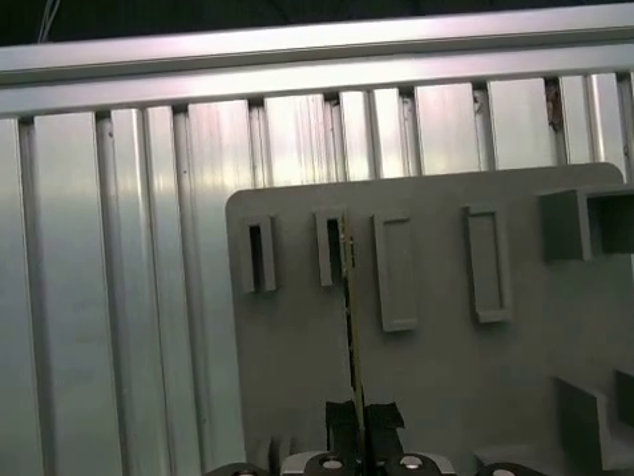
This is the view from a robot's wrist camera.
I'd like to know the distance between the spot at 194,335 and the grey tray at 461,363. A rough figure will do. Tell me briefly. 14 centimeters or so.
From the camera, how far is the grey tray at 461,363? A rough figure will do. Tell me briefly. Estimated at 27 centimeters.
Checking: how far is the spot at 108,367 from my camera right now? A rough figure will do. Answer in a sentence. I'd say 27 centimeters.
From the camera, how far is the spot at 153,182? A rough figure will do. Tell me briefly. 28 centimeters from the camera.
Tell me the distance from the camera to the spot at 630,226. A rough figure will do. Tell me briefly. 25 centimeters or so.
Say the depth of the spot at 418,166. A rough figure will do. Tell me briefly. Estimated at 28 centimeters.
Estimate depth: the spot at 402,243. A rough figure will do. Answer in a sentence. The camera is 26 centimeters from the spot at 402,243.
